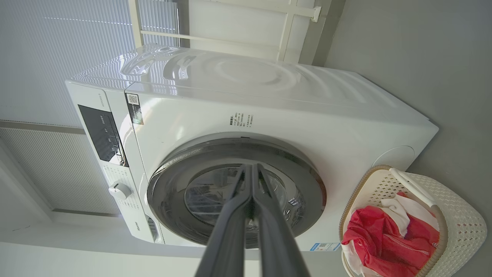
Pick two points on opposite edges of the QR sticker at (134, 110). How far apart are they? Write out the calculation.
Physical span ≈ 6.5 cm
Edge pixels: (131, 93), (137, 124)
Span in pixels = sqrt((137 - 131)^2 + (124 - 93)^2) = 32 px
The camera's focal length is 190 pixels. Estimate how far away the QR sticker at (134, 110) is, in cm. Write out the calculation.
Distance = focal length * physical span / span in pixels = 190 * 6.5 / 32 = 38.6 cm
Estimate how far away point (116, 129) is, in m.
0.427
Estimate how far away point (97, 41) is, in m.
1.151
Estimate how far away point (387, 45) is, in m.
0.645
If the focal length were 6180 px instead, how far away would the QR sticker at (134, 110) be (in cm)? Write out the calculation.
Distance = focal length * physical span / span in pixels = 6180 * 6.5 / 32 = 1255.3 cm
